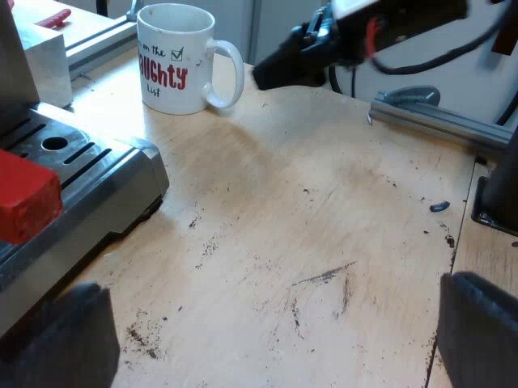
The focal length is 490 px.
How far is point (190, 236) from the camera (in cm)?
41.0
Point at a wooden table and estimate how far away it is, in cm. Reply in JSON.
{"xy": [307, 242], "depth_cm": 42.3}
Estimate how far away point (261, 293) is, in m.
0.37
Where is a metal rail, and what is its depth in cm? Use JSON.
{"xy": [437, 121], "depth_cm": 57.6}
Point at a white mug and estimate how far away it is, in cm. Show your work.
Pixel: (176, 58)
Edge pixels: (138, 61), (240, 55)
Apparent size = √((240 - 138)² + (61 - 55)²) = 102 px
Actual size ≈ 11.2 cm
Distance = focal length × actual size / apparent size = 490 × 11.2 / 102 = 53.8 cm
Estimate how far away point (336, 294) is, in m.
0.38
